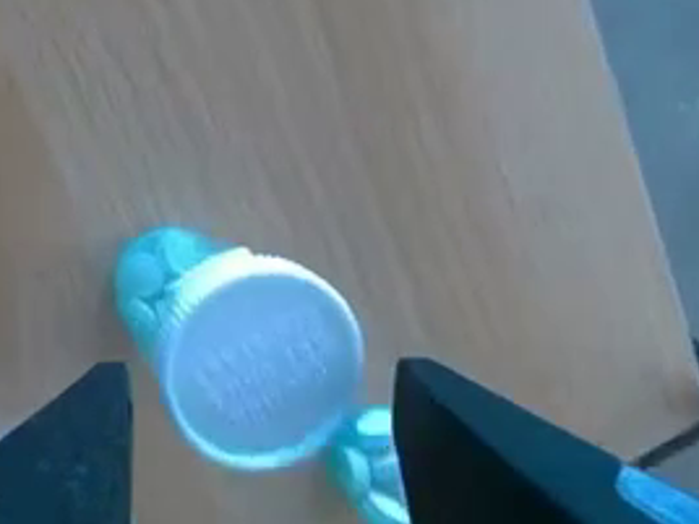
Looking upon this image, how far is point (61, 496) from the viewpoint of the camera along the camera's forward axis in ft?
0.216

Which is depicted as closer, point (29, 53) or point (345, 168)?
point (29, 53)

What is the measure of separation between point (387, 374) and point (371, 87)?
0.060m

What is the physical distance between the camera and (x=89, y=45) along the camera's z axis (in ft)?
0.486

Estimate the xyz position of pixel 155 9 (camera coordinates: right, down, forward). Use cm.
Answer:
(-3.6, -4.7, 15.2)

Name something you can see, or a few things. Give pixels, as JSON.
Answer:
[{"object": "white-capped bottle", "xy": [256, 363]}]

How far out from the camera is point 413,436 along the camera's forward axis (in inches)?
4.06

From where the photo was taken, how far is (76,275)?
15.4 cm

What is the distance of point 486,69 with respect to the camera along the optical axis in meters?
0.182

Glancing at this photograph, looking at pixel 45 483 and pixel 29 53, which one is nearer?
pixel 45 483

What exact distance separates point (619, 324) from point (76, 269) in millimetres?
123

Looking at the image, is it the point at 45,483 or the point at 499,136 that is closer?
the point at 45,483

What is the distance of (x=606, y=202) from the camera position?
7.84 inches

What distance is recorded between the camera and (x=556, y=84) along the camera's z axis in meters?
0.189

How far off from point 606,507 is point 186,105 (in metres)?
0.110

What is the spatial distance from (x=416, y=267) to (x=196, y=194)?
5.0cm

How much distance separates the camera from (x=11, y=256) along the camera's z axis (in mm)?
148

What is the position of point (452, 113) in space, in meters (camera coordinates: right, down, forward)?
(0.020, -0.031, 0.180)
